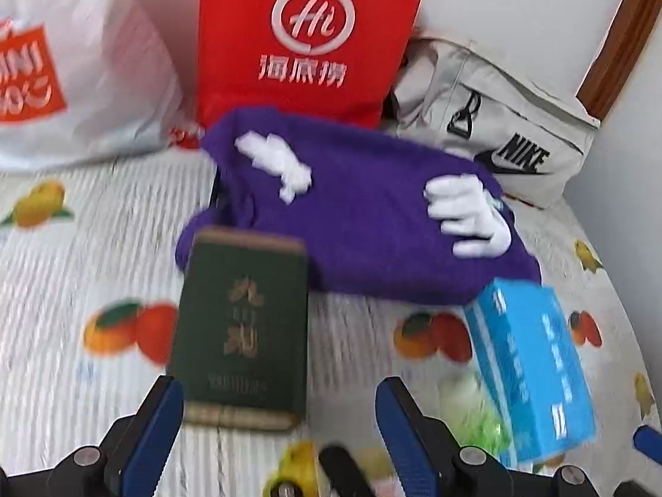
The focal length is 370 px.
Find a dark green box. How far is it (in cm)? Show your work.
Location: (247, 334)
Edges: (174, 325), (307, 331)
Apparent size = √((307 - 174)² + (331 - 325)²) = 133 px
Physical size ≈ 7.7 cm
Distance = focal length · physical size / apparent size = 370 · 7.7 / 133 = 21.4 cm
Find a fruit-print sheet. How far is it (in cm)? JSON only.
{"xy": [46, 352], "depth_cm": 23.6}
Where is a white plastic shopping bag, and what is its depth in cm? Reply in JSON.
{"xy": [52, 52], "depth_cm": 20.5}
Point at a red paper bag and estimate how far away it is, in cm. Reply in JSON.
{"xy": [310, 16], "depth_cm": 29.4}
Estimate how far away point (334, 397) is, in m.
0.26
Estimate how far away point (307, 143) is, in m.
0.40
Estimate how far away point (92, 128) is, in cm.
29.1
